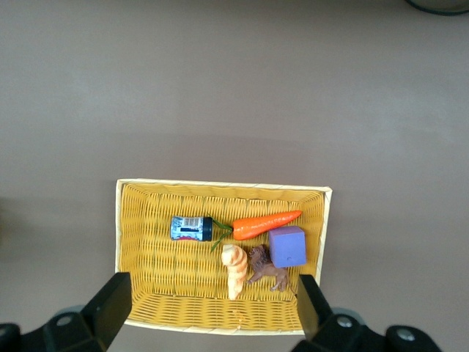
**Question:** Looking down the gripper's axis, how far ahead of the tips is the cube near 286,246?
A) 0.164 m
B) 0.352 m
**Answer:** B) 0.352 m

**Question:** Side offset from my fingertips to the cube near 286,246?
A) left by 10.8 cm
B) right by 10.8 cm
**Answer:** B) right by 10.8 cm

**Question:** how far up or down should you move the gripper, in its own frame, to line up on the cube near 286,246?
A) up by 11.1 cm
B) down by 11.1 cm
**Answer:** B) down by 11.1 cm

